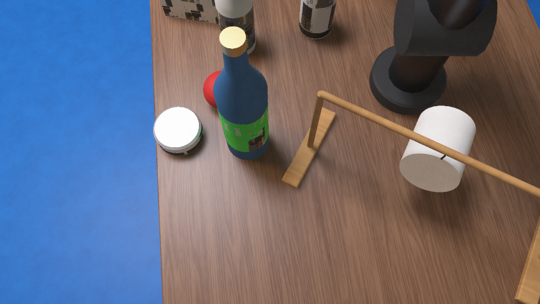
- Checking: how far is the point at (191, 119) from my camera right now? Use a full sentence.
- The camera sees the point at (191, 119) at a depth of 0.722 metres.
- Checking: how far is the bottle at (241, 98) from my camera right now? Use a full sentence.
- The camera sees the bottle at (241, 98) at a depth of 0.540 metres.
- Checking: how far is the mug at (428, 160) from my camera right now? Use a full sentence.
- The camera sees the mug at (428, 160) at a depth of 0.563 metres.
